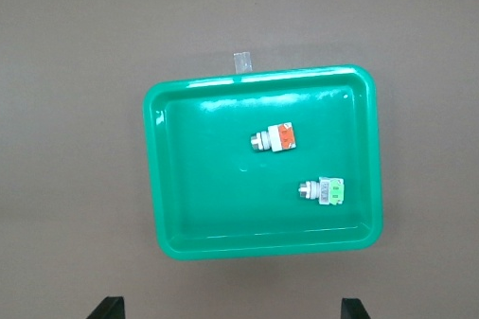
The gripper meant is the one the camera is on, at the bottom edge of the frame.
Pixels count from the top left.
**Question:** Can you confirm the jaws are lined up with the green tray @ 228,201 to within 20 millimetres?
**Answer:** No

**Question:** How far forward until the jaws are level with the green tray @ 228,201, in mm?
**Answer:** ~409 millimetres

